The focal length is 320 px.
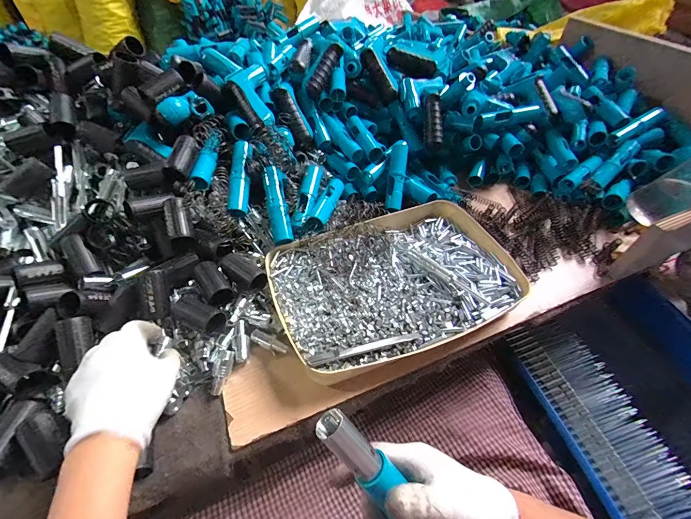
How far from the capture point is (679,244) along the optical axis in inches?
31.87

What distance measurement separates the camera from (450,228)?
1.805 ft

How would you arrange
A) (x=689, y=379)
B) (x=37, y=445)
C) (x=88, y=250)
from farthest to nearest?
1. (x=689, y=379)
2. (x=88, y=250)
3. (x=37, y=445)

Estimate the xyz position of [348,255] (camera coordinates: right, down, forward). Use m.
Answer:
(0.005, -0.006, 0.485)

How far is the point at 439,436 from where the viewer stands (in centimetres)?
48.3

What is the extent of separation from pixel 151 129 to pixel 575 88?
85.2cm

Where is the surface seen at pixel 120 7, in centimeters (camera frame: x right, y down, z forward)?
(-142.4, -159.2, 201.5)

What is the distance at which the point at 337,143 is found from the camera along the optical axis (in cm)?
59.8

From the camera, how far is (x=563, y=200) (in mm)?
593

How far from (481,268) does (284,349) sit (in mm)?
307

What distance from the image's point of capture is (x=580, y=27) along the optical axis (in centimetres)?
79.1

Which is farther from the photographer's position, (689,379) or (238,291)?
(689,379)

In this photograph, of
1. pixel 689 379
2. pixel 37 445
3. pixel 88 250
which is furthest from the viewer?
pixel 689 379

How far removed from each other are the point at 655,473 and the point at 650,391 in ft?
0.42

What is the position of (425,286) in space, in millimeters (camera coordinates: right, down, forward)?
(114, 38, 454)

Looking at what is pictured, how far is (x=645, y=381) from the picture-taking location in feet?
1.89

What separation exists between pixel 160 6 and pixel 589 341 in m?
2.91

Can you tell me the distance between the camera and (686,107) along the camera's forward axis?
776 millimetres

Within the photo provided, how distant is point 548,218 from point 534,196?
0.07 metres

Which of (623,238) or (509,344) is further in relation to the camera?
(509,344)

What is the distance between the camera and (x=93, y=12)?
2.01 m

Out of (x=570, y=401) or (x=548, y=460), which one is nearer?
(x=548, y=460)

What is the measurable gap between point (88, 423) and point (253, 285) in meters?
0.22
